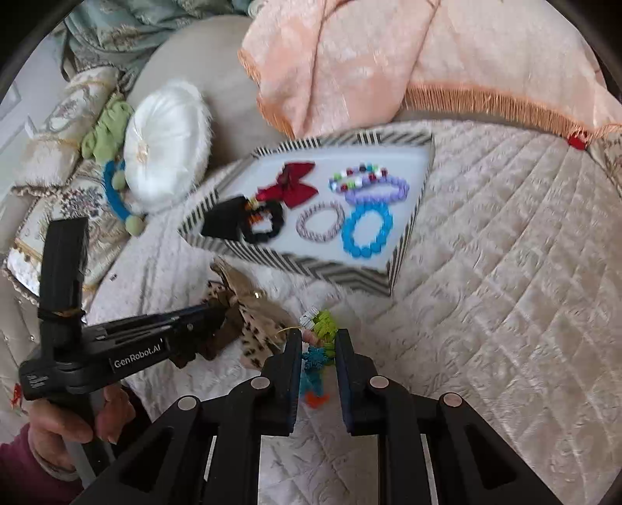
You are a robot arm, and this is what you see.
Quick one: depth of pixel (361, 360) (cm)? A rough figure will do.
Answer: ~9 cm
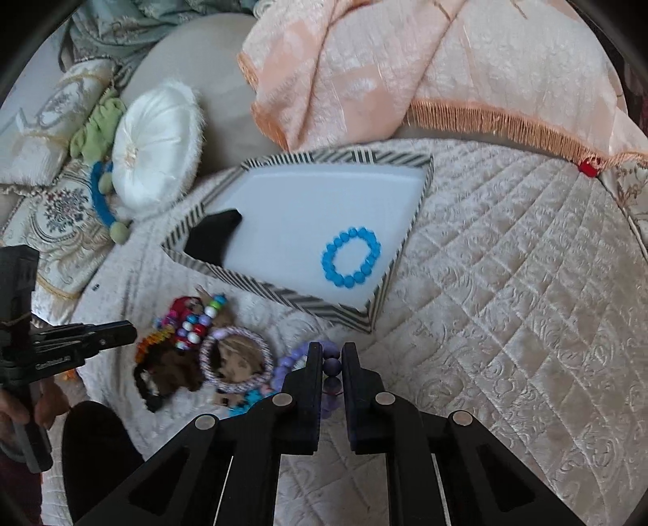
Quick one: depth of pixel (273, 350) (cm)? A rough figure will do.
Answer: ~20 cm
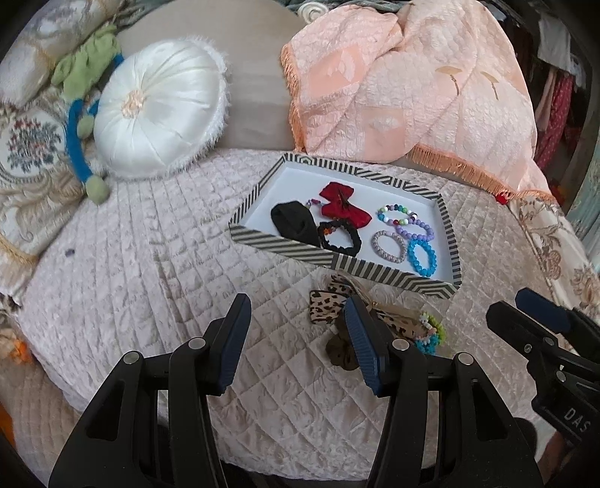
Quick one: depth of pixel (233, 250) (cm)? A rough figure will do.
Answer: ~32 cm
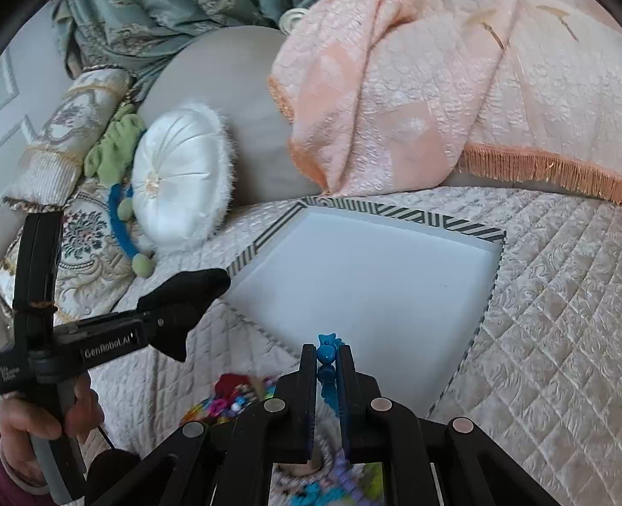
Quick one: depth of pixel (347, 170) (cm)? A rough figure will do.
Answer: ~47 cm
